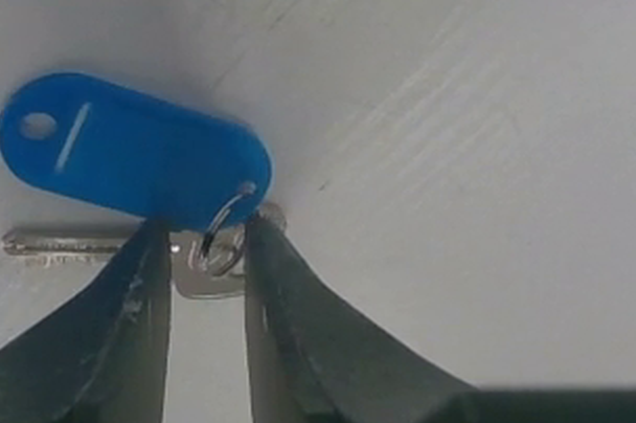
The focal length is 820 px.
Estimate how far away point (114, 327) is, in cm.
9.2
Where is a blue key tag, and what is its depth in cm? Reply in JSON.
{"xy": [86, 139], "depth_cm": 13.7}
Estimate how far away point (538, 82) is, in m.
0.157
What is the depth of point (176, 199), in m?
0.146
